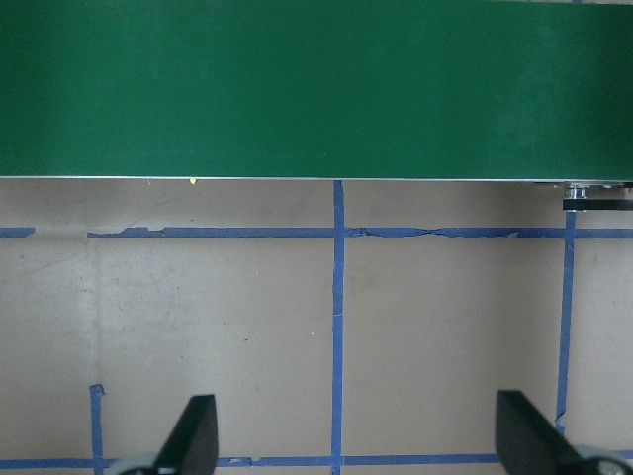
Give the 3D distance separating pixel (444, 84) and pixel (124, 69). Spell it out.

Twenty-seven centimetres.

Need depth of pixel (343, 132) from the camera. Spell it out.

Thirty-nine centimetres.

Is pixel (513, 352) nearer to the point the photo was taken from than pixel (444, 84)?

Nope.

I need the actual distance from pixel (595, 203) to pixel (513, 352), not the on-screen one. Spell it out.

Seventeen centimetres.

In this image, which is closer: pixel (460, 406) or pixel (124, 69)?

Pixel (124, 69).

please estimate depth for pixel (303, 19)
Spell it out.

Thirty-eight centimetres.

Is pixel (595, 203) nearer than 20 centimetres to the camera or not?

Nope.

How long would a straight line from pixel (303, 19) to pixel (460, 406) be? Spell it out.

Forty-one centimetres.

